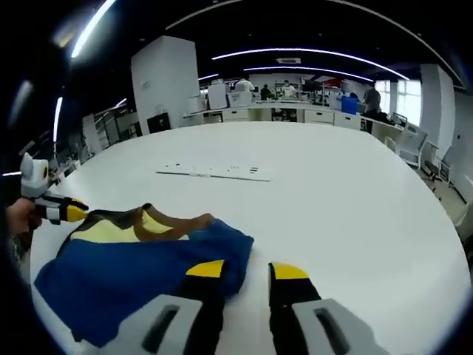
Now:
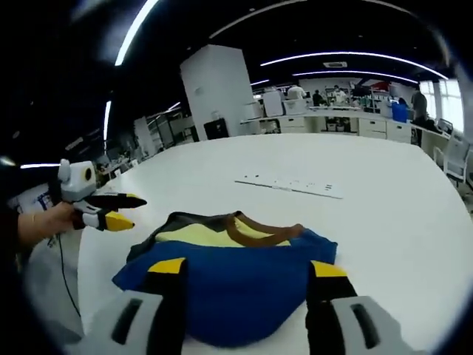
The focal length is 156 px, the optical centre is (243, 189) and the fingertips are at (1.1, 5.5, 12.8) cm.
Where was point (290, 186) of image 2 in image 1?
[210, 172]
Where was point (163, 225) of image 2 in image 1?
[80, 225]
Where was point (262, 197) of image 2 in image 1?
[180, 186]
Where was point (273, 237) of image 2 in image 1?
[173, 230]
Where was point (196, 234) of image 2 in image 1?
[102, 232]
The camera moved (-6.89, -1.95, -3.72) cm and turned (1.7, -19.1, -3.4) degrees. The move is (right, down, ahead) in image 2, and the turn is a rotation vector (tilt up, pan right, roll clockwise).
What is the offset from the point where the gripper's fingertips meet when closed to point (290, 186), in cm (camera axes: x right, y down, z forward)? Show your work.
Match in image 1: (210, 172)
Lens distortion: too large to triangulate
Depth ≈ 36.4 cm
Right of the camera ≈ 11.3 cm
Down from the camera ≈ -0.6 cm
From the fingertips = (right, down, depth) - fingertips = (11.3, -0.6, 36.4) - (1.1, 5.5, 12.8) = (10.2, -6.1, 23.6) cm
Is that point where the fingertips would close? no
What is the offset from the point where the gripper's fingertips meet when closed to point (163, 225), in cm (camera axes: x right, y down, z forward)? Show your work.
Match in image 1: (80, 225)
Lens distortion: too large to triangulate
Depth ≈ 28.4 cm
Right of the camera ≈ -16.5 cm
Down from the camera ≈ 7.5 cm
From the fingertips = (right, down, depth) - fingertips = (-16.5, 7.5, 28.4) - (1.1, 5.5, 12.8) = (-17.6, 2.0, 15.6) cm
Is that point where the fingertips would close? no
